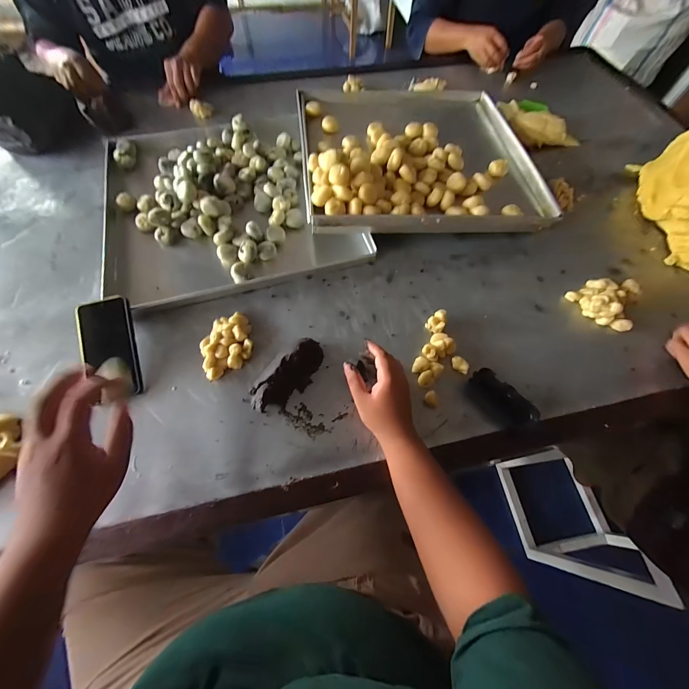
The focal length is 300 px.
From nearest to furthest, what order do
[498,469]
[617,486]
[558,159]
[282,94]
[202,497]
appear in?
1. [202,497]
2. [617,486]
3. [558,159]
4. [282,94]
5. [498,469]

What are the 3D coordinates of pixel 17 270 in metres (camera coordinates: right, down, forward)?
(-0.613, -0.138, 0.558)

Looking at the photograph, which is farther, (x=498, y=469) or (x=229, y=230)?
(x=498, y=469)

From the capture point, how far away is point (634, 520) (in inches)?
21.92

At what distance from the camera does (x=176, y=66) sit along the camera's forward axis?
0.769 metres

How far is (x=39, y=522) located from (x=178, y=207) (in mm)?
561

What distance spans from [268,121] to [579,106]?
3.410 ft

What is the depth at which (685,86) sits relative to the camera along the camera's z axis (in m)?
1.551

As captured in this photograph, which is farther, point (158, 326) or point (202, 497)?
point (158, 326)

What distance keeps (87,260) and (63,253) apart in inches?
1.91

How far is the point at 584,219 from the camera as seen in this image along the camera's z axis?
0.681 m

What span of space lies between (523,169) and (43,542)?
98.1cm

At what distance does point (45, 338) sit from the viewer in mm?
523

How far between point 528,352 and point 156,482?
622 millimetres

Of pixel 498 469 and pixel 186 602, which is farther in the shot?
pixel 498 469

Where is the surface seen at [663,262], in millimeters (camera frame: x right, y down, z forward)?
(659, -170, 615)

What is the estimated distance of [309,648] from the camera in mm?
289

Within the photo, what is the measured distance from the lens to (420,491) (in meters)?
0.376

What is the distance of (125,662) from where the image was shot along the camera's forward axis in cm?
38.3

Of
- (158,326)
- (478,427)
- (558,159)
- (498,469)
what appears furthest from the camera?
(498,469)

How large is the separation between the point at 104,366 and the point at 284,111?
34.34 inches

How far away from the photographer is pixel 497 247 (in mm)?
636

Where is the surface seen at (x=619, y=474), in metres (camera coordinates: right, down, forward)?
(0.524, 0.249, 0.568)
